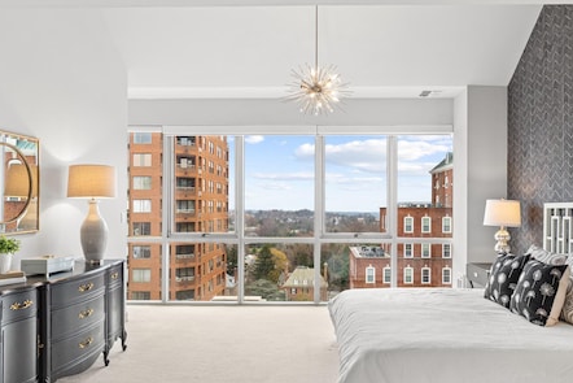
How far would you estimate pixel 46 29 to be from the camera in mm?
4006

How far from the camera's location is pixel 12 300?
285 centimetres

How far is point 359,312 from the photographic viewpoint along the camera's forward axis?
3.44 meters

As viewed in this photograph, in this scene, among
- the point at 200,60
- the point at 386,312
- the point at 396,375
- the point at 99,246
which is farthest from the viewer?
the point at 200,60

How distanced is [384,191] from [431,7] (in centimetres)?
231

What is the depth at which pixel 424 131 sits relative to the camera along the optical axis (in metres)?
6.14

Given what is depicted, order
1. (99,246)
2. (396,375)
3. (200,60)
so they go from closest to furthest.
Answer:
(396,375) → (99,246) → (200,60)

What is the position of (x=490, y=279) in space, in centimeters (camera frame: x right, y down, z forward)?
(153, 66, 377)

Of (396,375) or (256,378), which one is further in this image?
(256,378)

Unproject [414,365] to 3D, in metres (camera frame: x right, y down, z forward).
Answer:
(0.64, 0.86, 2.52)

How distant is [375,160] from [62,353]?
13.6 feet

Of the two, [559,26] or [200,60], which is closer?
[559,26]

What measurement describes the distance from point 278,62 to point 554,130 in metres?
2.77

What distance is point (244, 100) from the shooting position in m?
6.32

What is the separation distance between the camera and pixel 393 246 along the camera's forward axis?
20.6ft

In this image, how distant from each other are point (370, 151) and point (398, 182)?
519 mm

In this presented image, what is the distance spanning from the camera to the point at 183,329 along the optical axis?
5109 millimetres

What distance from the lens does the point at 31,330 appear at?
9.83 feet

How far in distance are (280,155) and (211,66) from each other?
4.65ft

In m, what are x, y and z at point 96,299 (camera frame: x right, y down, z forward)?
(-1.34, 0.77, 3.74)

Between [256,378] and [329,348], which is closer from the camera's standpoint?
[256,378]

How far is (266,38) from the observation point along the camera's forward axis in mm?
5187

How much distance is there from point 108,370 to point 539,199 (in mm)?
4021
